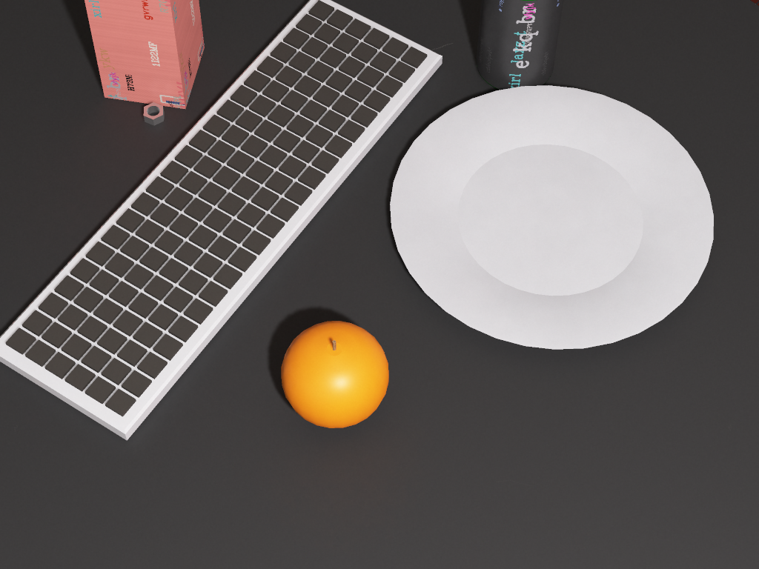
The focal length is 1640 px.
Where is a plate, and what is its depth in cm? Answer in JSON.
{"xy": [551, 217], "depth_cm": 131.2}
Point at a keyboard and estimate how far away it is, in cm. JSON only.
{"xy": [215, 215], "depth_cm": 129.4}
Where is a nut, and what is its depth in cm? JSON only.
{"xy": [151, 110], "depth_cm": 136.9}
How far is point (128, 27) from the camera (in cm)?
129.7
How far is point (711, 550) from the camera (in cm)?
116.2
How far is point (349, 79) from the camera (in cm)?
137.1
